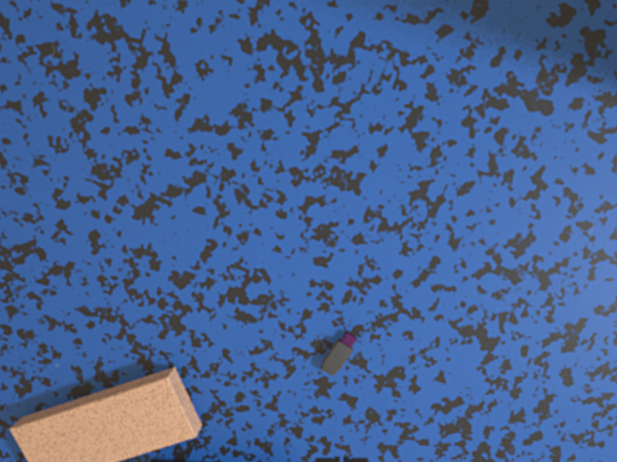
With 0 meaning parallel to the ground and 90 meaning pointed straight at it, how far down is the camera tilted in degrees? 79°
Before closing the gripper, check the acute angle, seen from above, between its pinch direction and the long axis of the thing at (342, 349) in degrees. 57°
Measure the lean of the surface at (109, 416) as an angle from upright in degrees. 90°
